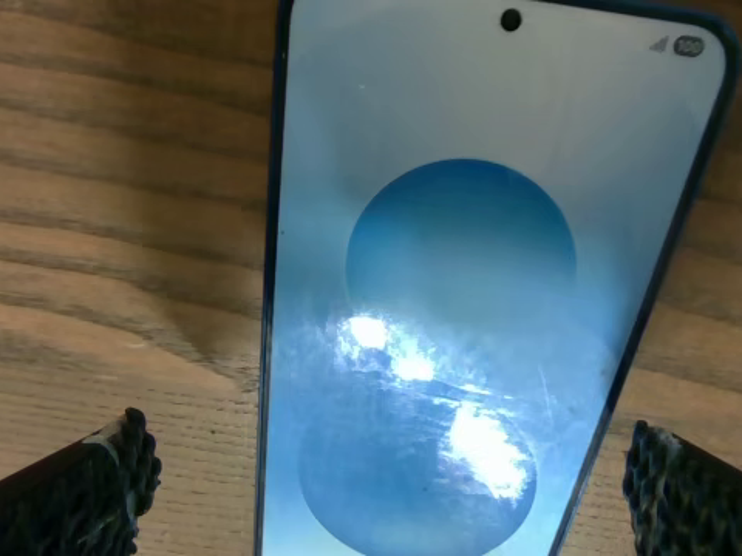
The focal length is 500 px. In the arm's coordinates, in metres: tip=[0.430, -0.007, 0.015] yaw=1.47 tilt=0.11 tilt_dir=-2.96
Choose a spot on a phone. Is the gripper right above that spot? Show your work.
Phone: pixel (498, 124)
Spot straight below the gripper: (391, 407)
Offset right in the picture ≈ 0.018 m
Offset up in the picture ≈ 0.060 m
Picture right, in the arm's axes = (cos(yaw), sin(yaw)) = (cos(1.47), sin(1.47)) = (0.101, 0.995)
Picture up, in the arm's axes = (-sin(yaw), cos(yaw)) = (-0.995, 0.101)
Move = offset right * picture right + offset up * picture up = 0.018 * (0.101, 0.995) + 0.060 * (-0.995, 0.101) = (-0.058, 0.024) m
Goal = tip + move = (0.430, -0.007) + (-0.058, 0.024) = (0.372, 0.017) m
Distance to move = sqrt((-0.058)^2 + 0.024^2) = 0.063 m
Lined up (within 0.02 m)? 0.063 >= 0.02, so no
